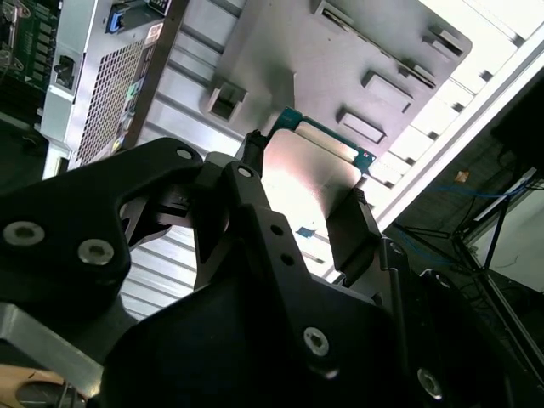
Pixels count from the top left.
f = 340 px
Operator: Find the cpu and give the pixel.
Robot: (302, 178)
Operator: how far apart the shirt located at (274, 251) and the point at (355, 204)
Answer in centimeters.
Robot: I don't see the shirt anywhere in the frame.
Operator: What's the distance from my viewpoint to the point at (76, 352), in centimeters?
Robot: 6.0 cm
Operator: Which lies at the greater depth: the point at (59, 321) or the point at (517, 301)?
Robot: The point at (517, 301)
